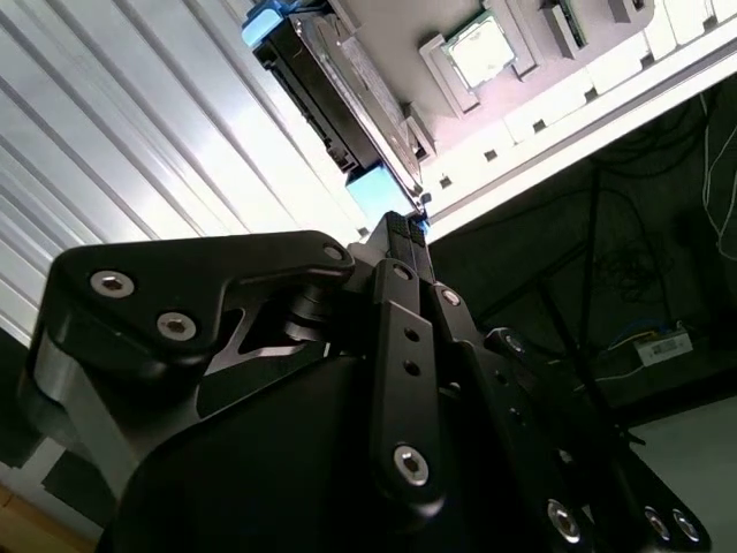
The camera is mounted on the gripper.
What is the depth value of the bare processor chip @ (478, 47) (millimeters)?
295 mm
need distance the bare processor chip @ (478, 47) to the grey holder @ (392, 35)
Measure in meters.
0.058 m
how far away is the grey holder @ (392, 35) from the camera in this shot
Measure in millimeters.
304 mm
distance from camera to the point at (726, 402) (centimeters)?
150.2 cm
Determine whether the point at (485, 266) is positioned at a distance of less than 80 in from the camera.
yes
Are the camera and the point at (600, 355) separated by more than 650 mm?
yes
